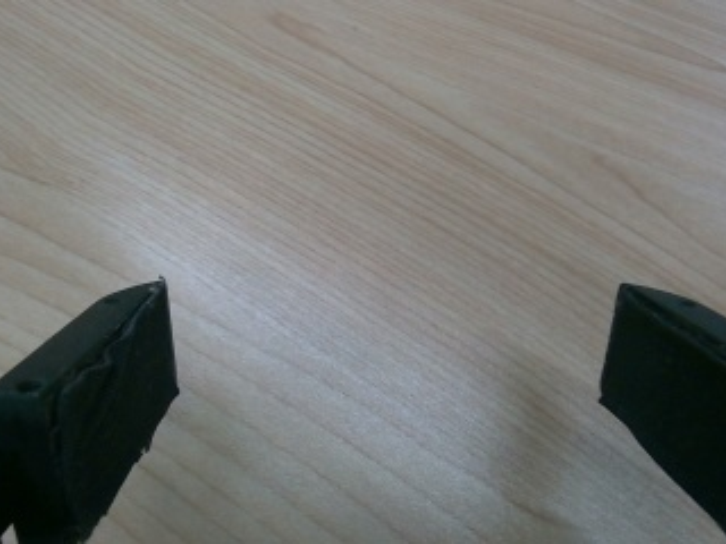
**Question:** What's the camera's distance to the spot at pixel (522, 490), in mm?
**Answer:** ~111mm

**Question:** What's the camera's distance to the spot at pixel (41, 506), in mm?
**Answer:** ~59mm

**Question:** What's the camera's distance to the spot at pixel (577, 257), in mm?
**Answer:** ~136mm

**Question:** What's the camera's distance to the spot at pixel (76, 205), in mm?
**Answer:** ~136mm

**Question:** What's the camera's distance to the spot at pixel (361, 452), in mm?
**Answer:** ~113mm

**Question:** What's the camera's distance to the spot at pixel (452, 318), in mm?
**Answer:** ~127mm

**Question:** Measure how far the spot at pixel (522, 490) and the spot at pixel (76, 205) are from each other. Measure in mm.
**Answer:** ~137mm

